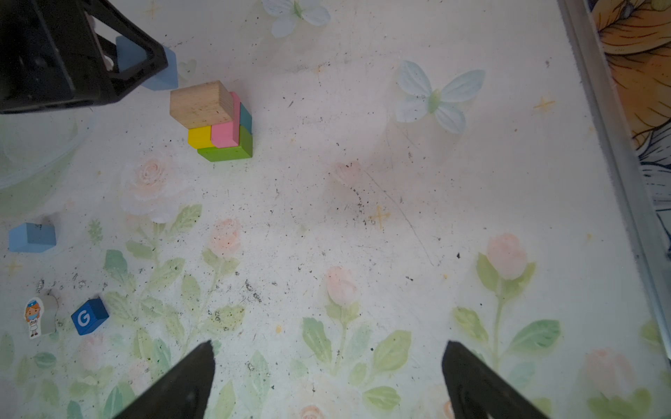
side shift to align with the lettered blue cube = Left: 30 centimeters
TCP correction for the half-built tower = Left: 13 centimeters / up: 6 centimeters
the lettered blue cube forward distance from tips along the tool axis = 16 centimeters
